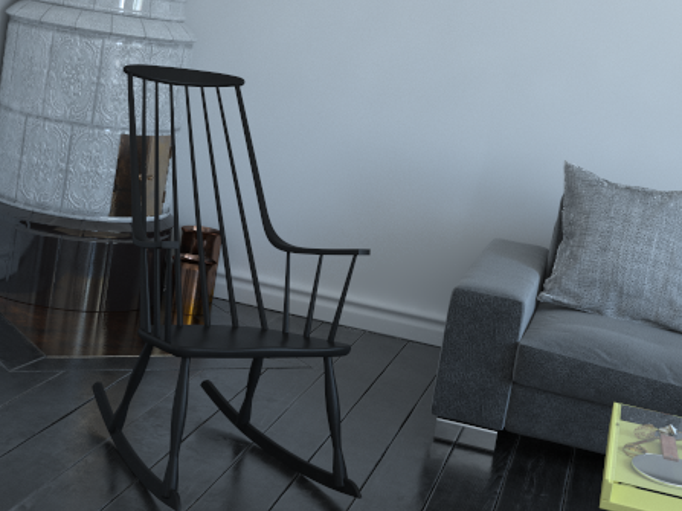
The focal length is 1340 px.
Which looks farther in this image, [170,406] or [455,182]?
[455,182]

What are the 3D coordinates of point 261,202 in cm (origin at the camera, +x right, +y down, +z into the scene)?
(-23, -15, 385)

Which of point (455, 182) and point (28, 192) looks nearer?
point (28, 192)

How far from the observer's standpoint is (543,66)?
504cm

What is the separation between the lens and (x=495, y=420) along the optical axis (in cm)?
410

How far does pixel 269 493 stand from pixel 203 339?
1.42 feet

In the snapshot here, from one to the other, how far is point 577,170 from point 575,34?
0.67 meters

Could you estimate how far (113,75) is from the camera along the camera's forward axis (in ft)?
15.7

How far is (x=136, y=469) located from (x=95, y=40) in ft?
6.04

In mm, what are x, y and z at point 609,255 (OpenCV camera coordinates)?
(867, -4, 4395)

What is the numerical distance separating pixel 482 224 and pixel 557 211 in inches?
11.4

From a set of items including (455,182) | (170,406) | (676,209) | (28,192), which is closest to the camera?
(170,406)

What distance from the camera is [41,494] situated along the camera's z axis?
3278mm

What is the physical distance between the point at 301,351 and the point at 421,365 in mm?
1610

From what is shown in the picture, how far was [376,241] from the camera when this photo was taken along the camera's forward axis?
17.4ft

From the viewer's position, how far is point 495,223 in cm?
518

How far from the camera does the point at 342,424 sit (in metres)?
4.17

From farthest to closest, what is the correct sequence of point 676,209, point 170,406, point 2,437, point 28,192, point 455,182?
point 455,182
point 28,192
point 676,209
point 170,406
point 2,437

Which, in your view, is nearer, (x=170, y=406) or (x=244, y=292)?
(x=170, y=406)

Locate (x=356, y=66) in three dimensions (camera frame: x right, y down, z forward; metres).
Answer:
(0.06, -0.74, 5.20)

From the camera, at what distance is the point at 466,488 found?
3.80 m

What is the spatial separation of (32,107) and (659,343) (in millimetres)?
2325

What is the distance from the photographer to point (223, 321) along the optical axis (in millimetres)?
5123
